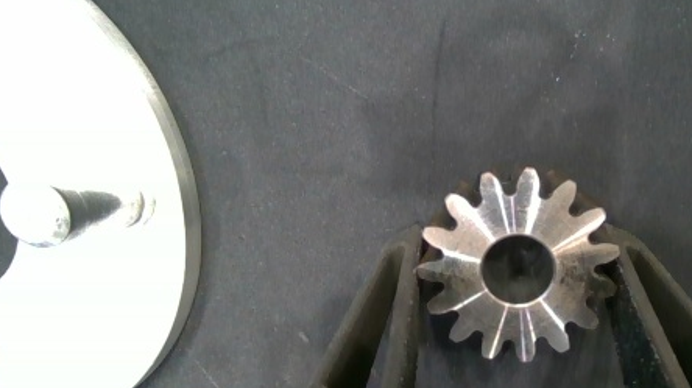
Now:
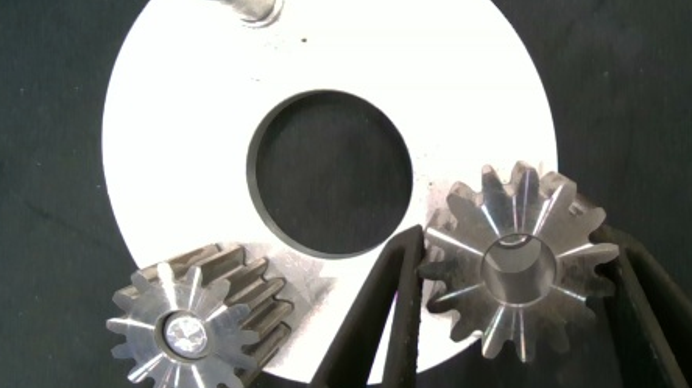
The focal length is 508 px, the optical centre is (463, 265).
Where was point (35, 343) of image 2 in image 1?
out of view
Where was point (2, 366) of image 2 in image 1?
out of view
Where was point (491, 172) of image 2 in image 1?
moved
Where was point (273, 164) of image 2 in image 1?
out of view
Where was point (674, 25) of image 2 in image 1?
out of view
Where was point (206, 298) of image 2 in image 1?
out of view
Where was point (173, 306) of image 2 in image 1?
out of view
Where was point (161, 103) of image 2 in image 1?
out of view
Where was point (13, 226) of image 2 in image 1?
out of view
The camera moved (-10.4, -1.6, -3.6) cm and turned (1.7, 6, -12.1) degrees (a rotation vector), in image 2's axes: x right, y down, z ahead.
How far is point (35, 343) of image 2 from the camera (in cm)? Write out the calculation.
Same point in image 1: out of view, so can't triangulate
Depth ≈ 17.5 cm
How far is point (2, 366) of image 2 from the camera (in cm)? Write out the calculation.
Same point in image 1: out of view, so can't triangulate
Depth ≈ 17.7 cm
